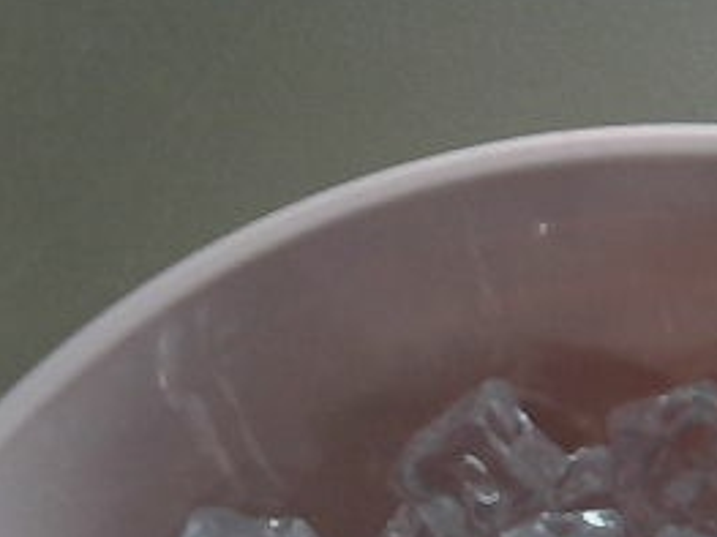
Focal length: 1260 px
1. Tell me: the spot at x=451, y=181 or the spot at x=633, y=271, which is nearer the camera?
spot at x=451, y=181
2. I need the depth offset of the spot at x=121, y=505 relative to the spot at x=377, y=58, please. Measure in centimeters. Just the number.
-8.1
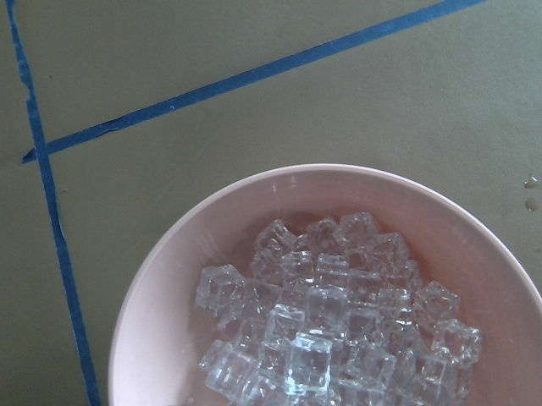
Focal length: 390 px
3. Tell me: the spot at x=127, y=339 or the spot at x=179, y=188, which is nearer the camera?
spot at x=127, y=339
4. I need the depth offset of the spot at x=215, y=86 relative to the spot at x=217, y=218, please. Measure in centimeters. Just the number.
9.6
